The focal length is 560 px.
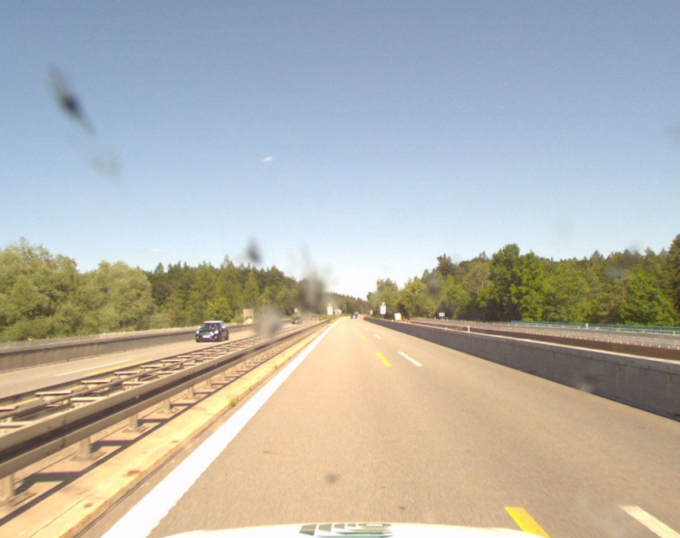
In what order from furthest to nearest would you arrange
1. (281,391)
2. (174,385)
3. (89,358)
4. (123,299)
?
1. (123,299)
2. (89,358)
3. (281,391)
4. (174,385)

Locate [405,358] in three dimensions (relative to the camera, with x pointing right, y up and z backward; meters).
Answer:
(2.13, -2.91, -18.31)

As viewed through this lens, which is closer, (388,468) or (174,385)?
(388,468)

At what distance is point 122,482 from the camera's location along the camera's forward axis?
461 cm

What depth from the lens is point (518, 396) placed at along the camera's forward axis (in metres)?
9.71

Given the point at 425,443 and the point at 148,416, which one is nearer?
the point at 425,443

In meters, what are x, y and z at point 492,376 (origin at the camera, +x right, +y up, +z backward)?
(3.55, -2.47, -12.94)

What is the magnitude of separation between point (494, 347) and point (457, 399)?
8.52 meters

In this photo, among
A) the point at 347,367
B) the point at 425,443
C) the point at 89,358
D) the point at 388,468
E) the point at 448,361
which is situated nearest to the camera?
the point at 388,468

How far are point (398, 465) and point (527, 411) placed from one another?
3.72m

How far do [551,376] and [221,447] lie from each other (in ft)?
28.3

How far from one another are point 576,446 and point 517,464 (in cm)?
113

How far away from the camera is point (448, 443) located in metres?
6.37

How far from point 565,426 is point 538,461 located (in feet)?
6.29

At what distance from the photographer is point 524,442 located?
6303 millimetres

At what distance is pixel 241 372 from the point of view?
1337 centimetres

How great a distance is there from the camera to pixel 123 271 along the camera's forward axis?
6396 cm

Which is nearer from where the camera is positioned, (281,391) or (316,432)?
(316,432)

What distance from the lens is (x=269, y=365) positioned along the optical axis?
1511 centimetres

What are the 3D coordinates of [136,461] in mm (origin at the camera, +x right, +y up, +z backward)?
(-1973, -1833, -5300)

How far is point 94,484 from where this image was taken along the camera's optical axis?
463 centimetres

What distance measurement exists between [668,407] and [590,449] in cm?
287

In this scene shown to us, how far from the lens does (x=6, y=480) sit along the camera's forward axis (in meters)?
4.17
